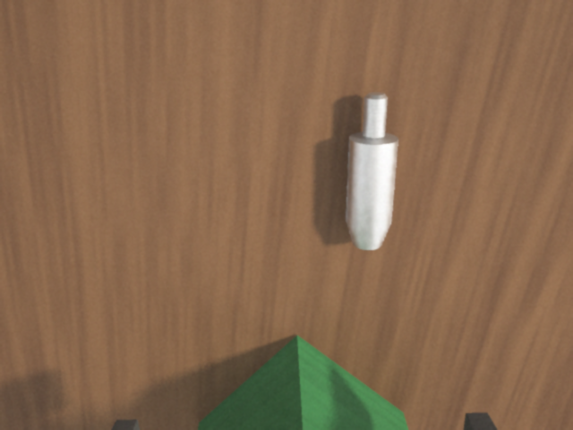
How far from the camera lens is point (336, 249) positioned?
146mm

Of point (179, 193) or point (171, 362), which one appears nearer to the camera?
point (179, 193)

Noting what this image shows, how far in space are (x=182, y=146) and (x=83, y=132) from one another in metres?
0.025

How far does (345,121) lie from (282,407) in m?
0.079

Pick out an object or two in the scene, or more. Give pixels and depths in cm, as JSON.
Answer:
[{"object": "plug", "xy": [371, 176], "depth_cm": 12.4}]

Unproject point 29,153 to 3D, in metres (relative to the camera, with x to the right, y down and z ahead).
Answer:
(-0.068, -0.016, 0.132)

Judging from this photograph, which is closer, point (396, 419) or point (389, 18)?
point (389, 18)

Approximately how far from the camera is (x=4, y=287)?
0.490 feet

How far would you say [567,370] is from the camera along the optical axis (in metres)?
0.167

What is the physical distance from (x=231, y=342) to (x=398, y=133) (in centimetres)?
8.2

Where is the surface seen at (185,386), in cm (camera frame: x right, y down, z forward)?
(-3.3, 5.7, 16.6)

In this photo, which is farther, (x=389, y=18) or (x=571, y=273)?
(x=571, y=273)

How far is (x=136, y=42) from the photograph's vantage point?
0.398 feet

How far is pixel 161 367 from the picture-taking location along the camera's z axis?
0.163 m

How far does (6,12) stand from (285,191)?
8.0 cm

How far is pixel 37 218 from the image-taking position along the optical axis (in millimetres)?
140

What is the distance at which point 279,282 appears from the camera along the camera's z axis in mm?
150

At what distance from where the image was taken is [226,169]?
0.135 metres
